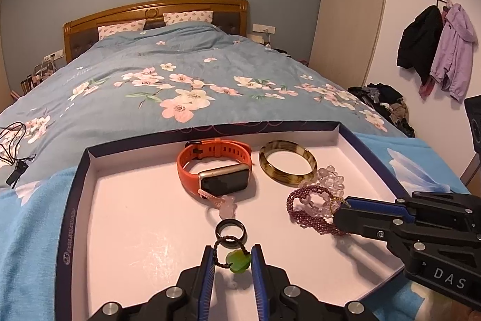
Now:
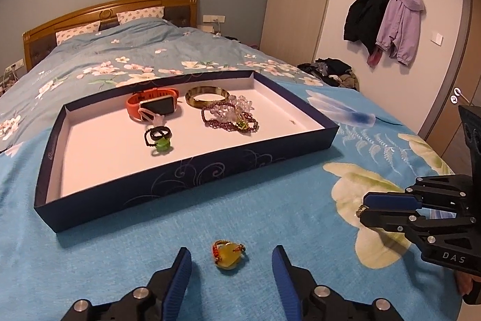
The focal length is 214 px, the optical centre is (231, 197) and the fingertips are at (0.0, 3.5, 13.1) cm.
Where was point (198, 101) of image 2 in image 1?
[279, 171]
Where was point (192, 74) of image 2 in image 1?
[268, 122]
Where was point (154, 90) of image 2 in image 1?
[216, 142]
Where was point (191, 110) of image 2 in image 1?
[268, 182]
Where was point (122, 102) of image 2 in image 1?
[170, 153]
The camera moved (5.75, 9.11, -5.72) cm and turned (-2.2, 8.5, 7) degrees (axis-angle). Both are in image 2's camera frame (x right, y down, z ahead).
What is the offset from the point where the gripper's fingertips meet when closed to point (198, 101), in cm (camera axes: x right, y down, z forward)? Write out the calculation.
Same point in image 1: (279, 171)
Lens distortion: too large to triangulate
Estimated depth ≈ 24.7 cm
Right of the camera ≈ -4.2 cm
Down from the camera ≈ -12.1 cm
From the fingertips = (right, down, depth) − fingertips = (-4.2, -12.1, 24.7) − (0.0, 3.5, 13.1) = (-4.2, -15.6, 11.6) cm
Between the fingers? no
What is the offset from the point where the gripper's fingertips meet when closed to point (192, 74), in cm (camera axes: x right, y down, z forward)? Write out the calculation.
Same point in image 1: (268, 122)
Lens distortion: too large to triangulate
Estimated depth ≈ 26.8 cm
Right of the camera ≈ -5.7 cm
Down from the camera ≈ -17.8 cm
From the fingertips = (right, down, depth) − fingertips = (-5.7, -17.8, 26.8) − (0.0, 3.5, 13.1) = (-5.7, -21.3, 13.7) cm
Between the fingers? no
